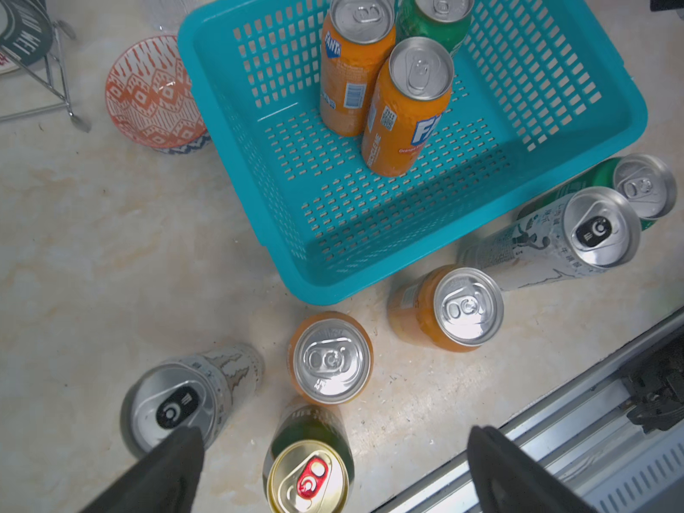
the gold-top can @ (309, 464) left/right of gripper: left
the orange Fanta can @ (412, 91) sideways distance from gripper: right: 69 millimetres
the gold-top can @ (309, 464) up/down from approach axis (gripper frame): down: 97 millimetres
the green can @ (437, 20) L/R of the gripper: right
the turquoise basket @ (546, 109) offset from gripper (L/R): right: 235 millimetres
camera depth of the orange Fanta can @ (412, 91): 230 millimetres
